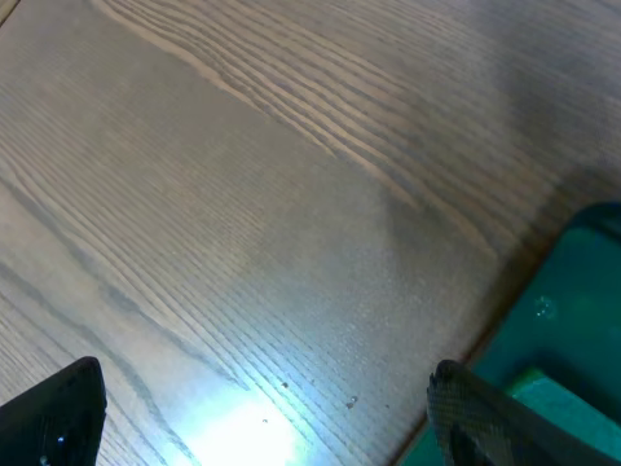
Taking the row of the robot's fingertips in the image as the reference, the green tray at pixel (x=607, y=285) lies above it.
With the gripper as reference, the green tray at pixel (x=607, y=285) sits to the right.
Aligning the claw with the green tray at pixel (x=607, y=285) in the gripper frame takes 9 inches right and 3 inches down.
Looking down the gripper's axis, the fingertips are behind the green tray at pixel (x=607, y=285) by 6 inches.
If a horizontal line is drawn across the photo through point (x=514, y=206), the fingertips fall below it.
